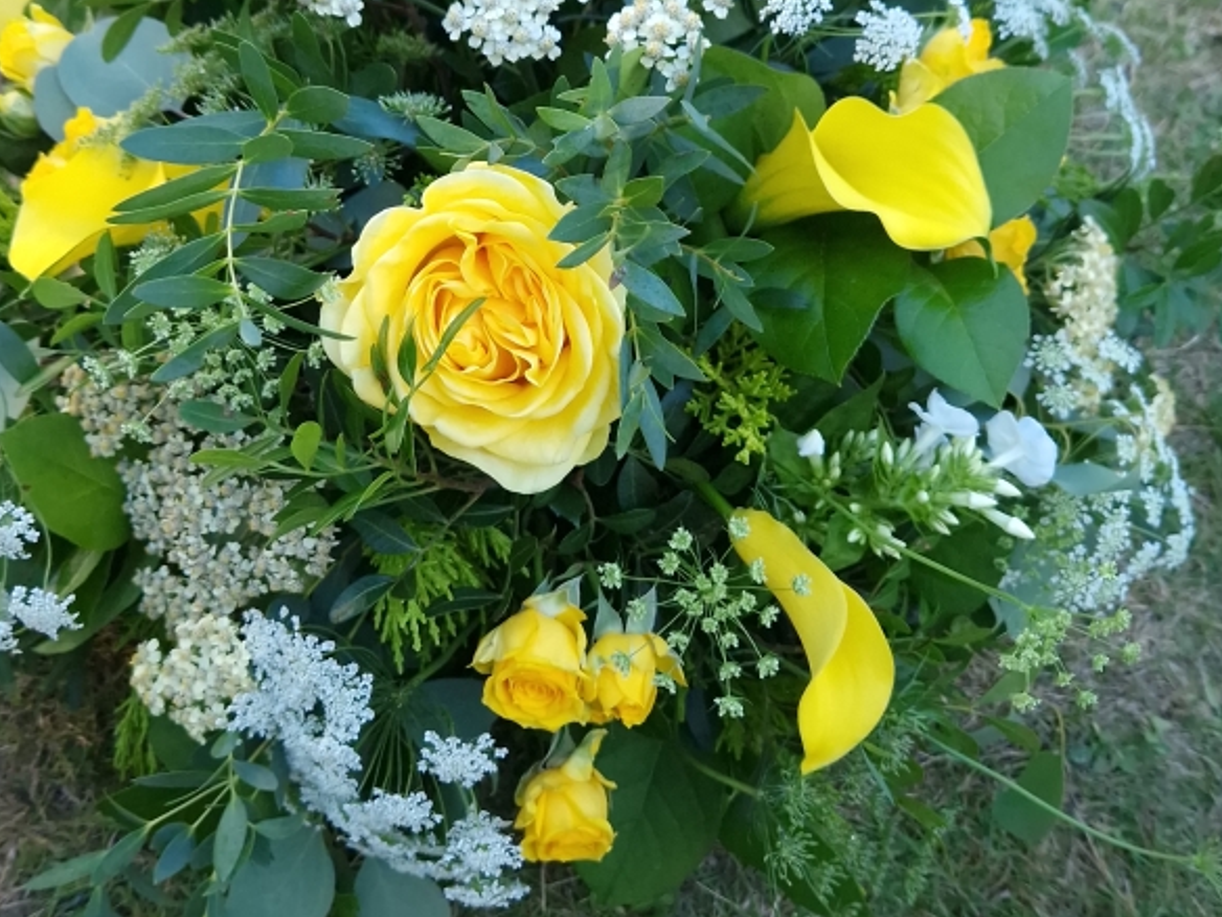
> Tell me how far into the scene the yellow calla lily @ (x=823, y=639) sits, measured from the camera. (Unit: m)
around 0.571 m
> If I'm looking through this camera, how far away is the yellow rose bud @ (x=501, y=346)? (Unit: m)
around 0.538 m
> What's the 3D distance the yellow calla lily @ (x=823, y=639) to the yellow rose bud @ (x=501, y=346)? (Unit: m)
around 0.130 m
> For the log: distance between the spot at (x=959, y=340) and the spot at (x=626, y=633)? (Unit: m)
around 0.136 m
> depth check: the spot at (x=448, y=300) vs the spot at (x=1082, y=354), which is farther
the spot at (x=1082, y=354)
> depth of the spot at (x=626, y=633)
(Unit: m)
around 0.613 m
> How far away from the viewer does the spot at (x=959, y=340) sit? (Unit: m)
around 0.582 m
